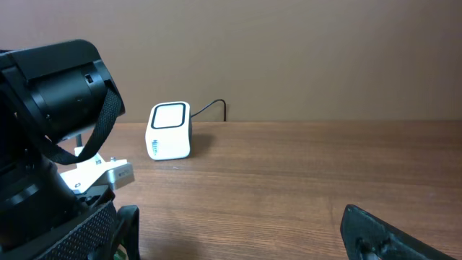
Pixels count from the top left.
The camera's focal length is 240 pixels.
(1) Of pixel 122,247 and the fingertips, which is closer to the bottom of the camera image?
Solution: pixel 122,247
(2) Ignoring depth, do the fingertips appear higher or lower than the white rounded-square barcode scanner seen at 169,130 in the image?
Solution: lower
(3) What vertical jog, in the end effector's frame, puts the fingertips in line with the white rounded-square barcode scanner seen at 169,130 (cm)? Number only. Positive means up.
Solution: -13.1
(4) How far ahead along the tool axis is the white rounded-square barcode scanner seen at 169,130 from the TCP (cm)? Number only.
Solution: 36.5
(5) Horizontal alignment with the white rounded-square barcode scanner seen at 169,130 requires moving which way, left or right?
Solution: left
